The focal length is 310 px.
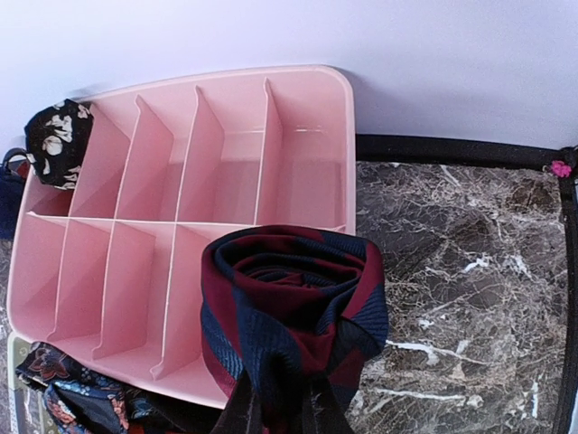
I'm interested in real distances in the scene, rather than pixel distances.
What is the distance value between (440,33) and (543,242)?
21.5cm

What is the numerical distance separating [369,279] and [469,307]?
189 mm

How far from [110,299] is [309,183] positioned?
0.19m

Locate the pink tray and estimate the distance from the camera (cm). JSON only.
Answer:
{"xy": [307, 81], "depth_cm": 21.3}

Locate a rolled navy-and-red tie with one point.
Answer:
(289, 312)

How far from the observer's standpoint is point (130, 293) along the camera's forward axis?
241mm

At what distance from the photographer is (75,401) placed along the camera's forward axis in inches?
6.26

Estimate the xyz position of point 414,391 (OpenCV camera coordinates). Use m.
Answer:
(0.112, 0.145, 0.215)

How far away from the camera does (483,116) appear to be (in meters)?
0.23

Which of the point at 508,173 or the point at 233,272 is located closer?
the point at 233,272

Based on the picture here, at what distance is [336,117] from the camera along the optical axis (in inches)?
9.78

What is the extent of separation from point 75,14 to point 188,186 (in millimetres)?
155

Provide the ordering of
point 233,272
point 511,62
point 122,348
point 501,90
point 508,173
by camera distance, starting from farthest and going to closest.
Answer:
point 508,173
point 122,348
point 501,90
point 511,62
point 233,272

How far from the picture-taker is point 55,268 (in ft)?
0.83

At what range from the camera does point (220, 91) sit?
23.2 cm

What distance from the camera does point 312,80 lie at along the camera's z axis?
21.2 centimetres

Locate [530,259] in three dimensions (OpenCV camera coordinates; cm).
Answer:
(23.2, 3.9, 22.0)

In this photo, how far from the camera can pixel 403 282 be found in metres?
0.24

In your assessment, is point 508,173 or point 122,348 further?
point 508,173
